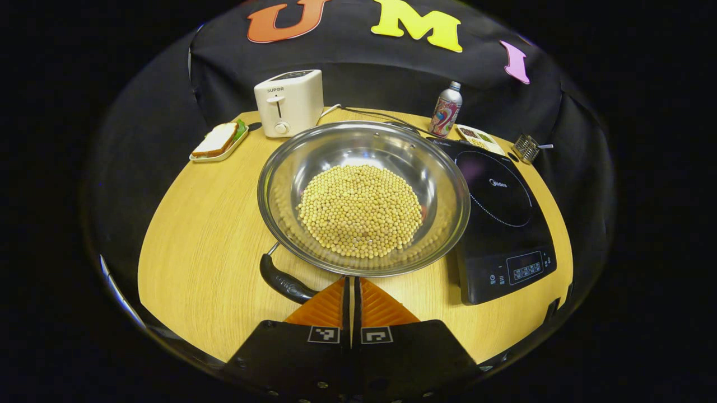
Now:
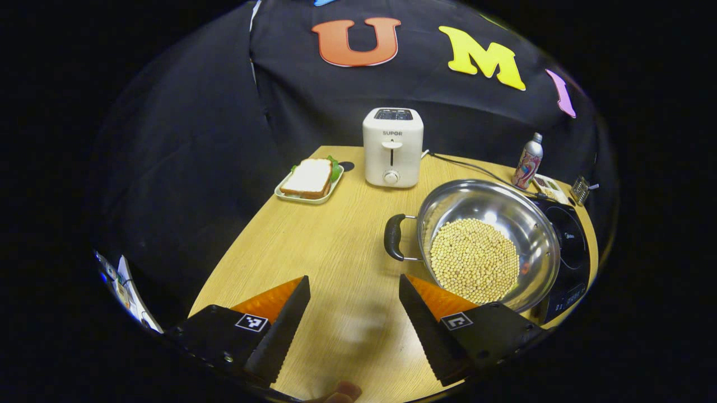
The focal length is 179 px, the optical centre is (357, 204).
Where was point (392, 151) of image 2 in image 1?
[278, 105]
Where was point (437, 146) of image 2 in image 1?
[352, 101]
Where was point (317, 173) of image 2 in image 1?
[223, 134]
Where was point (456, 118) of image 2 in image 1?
[374, 77]
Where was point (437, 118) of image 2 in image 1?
[356, 77]
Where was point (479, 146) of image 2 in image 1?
[401, 104]
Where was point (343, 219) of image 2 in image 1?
[236, 170]
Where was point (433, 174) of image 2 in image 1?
hidden
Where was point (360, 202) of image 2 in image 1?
[254, 155]
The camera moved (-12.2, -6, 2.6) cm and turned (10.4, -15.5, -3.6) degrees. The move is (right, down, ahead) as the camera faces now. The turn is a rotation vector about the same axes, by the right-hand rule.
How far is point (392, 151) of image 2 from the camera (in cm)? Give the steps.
Match in image 1: (278, 105)
Lens distortion: too large to triangulate
Depth: about 31.2 cm
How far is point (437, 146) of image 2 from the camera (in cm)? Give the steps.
Match in image 1: (352, 101)
Lens distortion: too large to triangulate
Depth: about 57.3 cm
